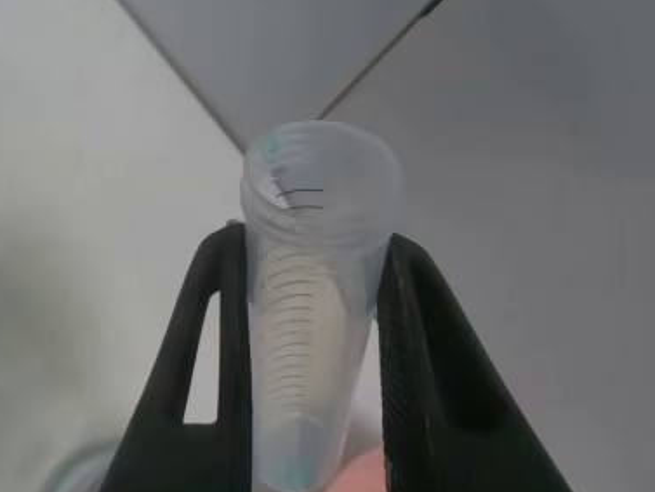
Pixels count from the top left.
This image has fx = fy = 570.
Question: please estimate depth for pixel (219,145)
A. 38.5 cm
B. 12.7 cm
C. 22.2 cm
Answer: A. 38.5 cm

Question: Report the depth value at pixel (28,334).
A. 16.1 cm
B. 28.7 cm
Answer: B. 28.7 cm

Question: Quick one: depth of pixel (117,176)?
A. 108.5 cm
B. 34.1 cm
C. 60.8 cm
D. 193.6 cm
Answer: B. 34.1 cm

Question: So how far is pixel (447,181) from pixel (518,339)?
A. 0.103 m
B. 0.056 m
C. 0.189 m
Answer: A. 0.103 m

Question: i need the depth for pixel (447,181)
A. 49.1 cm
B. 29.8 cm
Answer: B. 29.8 cm

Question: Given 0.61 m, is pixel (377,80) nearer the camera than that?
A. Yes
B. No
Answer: A. Yes

